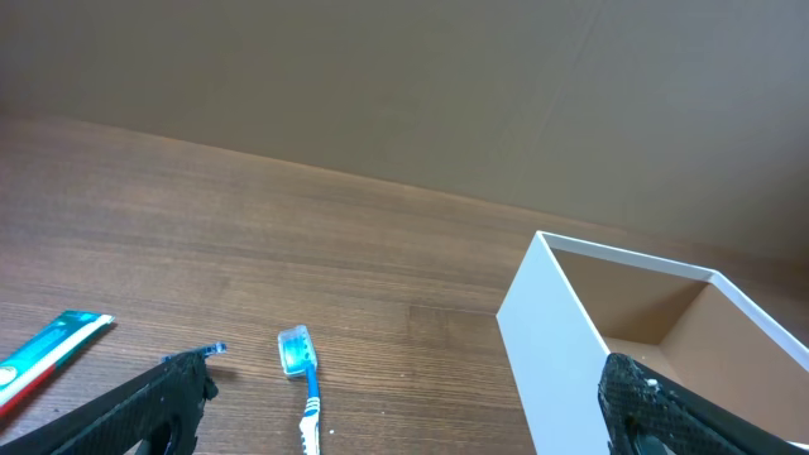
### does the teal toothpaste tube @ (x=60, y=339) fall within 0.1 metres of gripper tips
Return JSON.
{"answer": false}

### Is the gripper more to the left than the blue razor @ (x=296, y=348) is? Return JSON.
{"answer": false}

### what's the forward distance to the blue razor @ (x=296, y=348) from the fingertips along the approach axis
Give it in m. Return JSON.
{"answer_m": 0.155}

